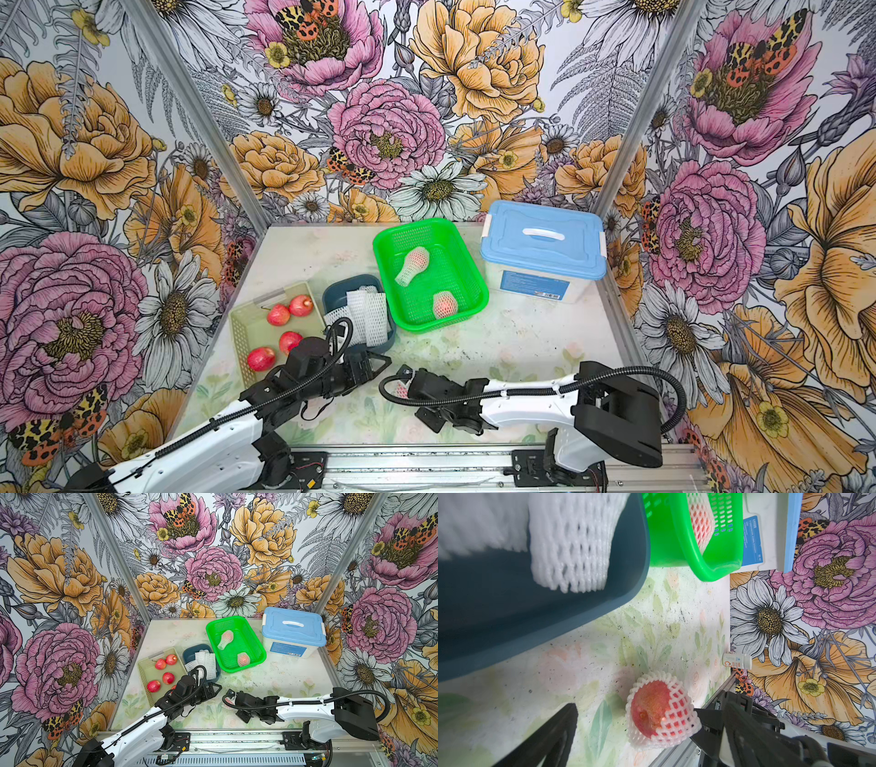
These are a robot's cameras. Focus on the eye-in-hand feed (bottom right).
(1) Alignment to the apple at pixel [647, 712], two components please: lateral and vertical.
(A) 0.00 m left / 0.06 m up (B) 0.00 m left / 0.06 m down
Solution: (B)
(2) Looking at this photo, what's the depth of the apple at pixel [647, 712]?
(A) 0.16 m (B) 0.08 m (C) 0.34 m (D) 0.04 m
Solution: (A)
